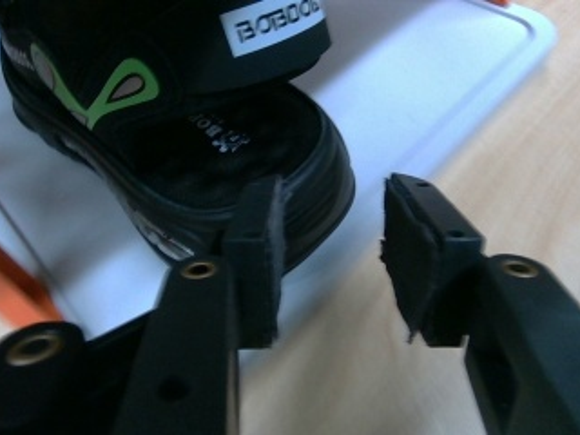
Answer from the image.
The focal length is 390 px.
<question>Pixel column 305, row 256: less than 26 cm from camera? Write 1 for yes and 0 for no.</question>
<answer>1</answer>
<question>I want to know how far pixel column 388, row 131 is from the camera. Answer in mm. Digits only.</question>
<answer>156</answer>
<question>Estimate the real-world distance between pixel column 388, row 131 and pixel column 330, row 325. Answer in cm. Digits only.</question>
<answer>8.0</answer>
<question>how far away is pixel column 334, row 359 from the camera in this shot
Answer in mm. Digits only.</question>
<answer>120</answer>
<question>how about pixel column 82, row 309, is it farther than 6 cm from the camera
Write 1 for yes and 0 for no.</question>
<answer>1</answer>
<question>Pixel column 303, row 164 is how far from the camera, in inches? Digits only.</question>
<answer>4.3</answer>
